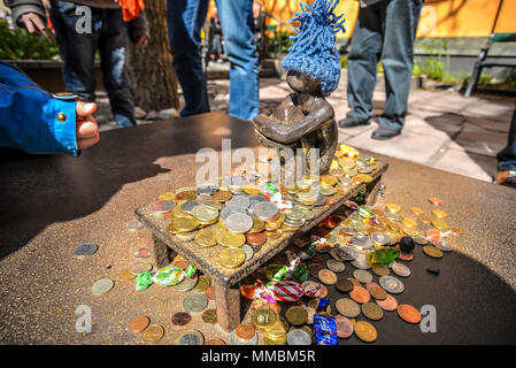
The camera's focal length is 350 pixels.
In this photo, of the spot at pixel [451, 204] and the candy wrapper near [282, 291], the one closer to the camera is the candy wrapper near [282, 291].
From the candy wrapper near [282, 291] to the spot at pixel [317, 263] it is 6.8 centimeters.
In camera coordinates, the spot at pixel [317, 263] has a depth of 41.9 centimeters.
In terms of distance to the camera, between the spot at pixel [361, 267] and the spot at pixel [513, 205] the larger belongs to the spot at pixel [513, 205].
